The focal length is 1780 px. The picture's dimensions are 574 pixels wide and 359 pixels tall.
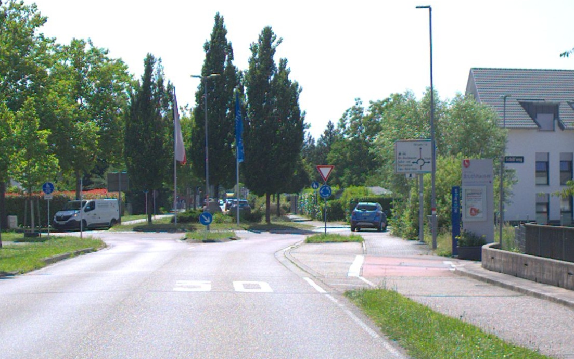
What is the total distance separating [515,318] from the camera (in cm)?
2338

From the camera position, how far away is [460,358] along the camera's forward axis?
16.2m

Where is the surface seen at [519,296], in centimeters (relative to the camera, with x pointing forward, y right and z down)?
(2797, 363, 182)

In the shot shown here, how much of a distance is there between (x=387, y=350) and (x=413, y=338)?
1.42m

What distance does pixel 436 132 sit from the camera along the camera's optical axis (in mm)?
79608

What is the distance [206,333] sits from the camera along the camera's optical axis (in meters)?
19.4

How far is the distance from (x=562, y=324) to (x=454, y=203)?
49265 mm

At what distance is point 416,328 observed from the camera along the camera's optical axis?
19.9 meters

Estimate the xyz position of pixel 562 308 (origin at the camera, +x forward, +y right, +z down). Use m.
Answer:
(24.92, 3.83, 1.79)

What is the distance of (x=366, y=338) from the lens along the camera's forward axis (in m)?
19.2

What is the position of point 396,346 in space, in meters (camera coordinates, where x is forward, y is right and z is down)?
(18.16, 1.12, 1.69)

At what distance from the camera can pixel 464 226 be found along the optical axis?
62.5 meters

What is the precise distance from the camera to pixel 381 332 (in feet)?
65.1

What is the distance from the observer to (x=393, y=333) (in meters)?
19.9
